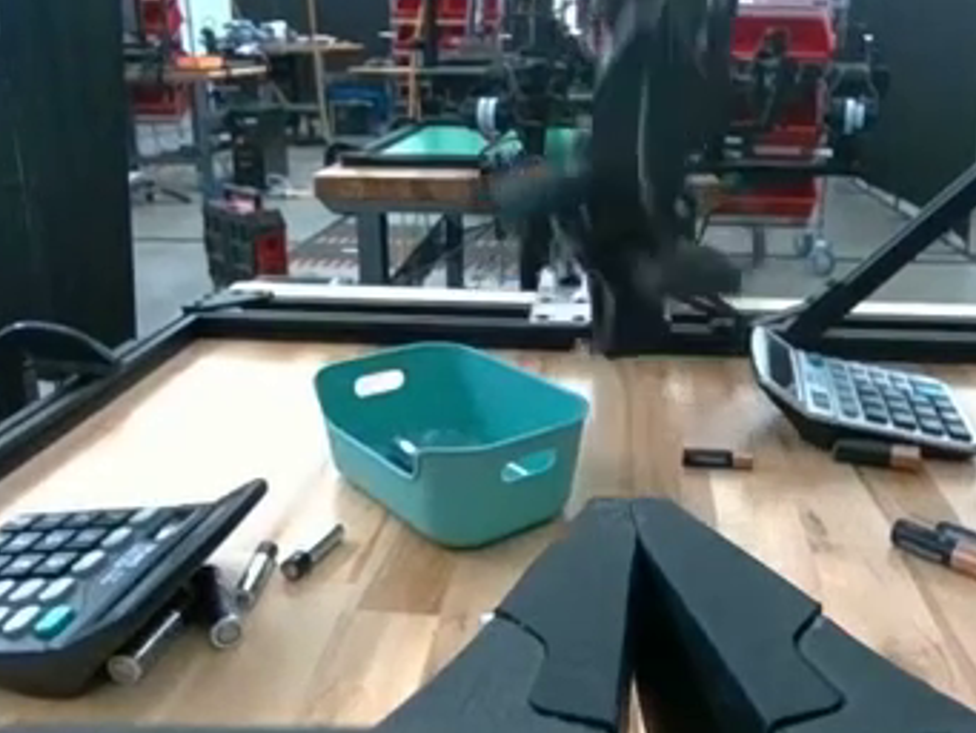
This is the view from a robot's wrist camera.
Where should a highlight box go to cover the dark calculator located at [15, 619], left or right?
Left.
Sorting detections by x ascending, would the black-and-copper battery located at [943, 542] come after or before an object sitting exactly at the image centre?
After.
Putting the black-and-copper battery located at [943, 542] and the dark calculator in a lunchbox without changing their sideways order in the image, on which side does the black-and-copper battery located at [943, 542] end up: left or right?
Right.
